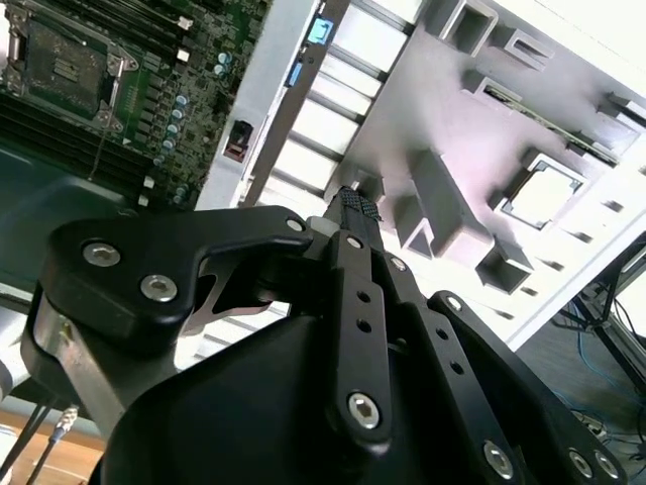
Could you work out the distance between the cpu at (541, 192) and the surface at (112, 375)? Around 14.8 in, point to point.
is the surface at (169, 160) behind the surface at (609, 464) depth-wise Yes.
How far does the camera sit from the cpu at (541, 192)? 14.0 in, roughly.
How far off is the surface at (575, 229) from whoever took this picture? Close to 15.7 in.
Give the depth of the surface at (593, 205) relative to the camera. The surface at (593, 205) sits about 15.1 in away.
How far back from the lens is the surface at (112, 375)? I'd say 2.6 in.
